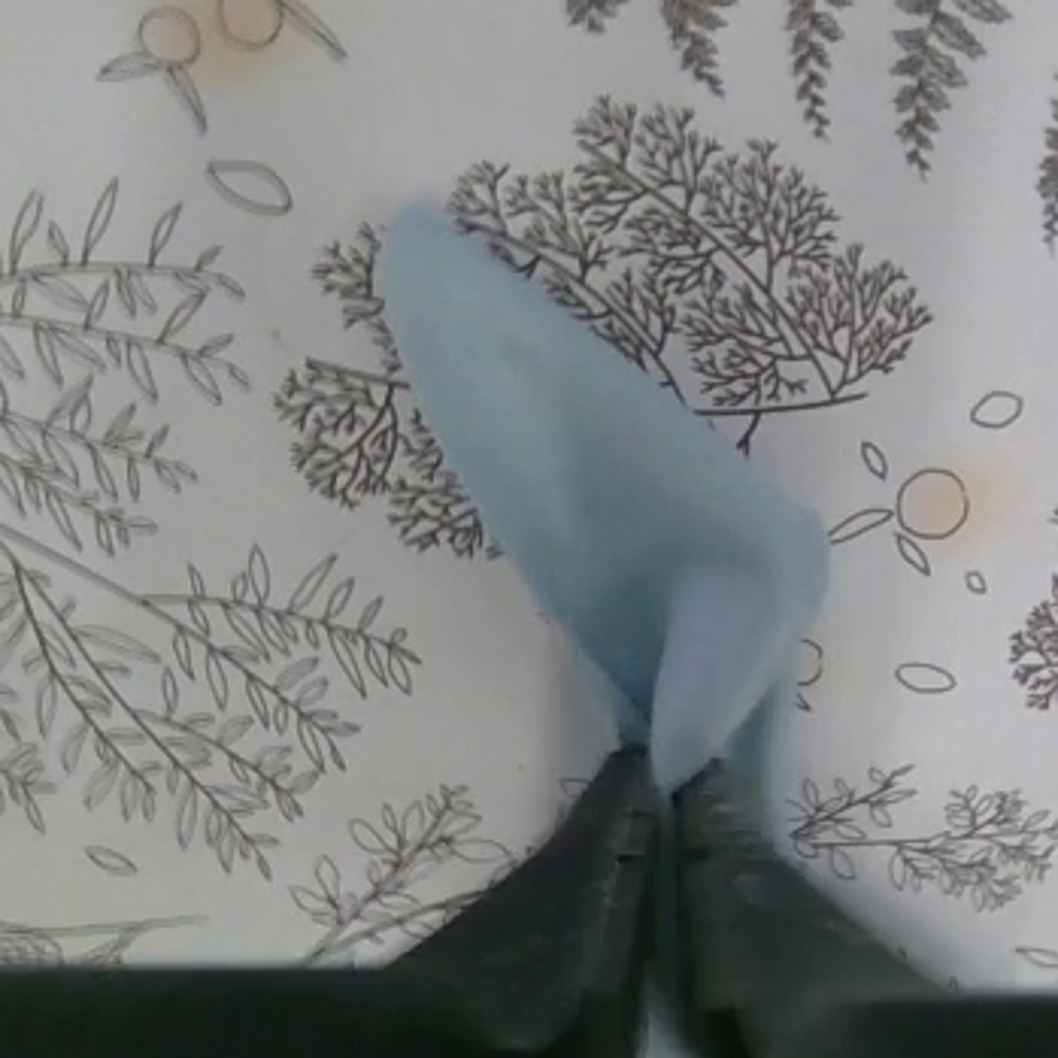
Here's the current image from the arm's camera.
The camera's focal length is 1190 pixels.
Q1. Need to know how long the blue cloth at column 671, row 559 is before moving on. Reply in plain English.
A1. Estimated 2.8 inches.

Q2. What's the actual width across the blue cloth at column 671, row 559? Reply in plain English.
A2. Somewhere near 1.1 inches.

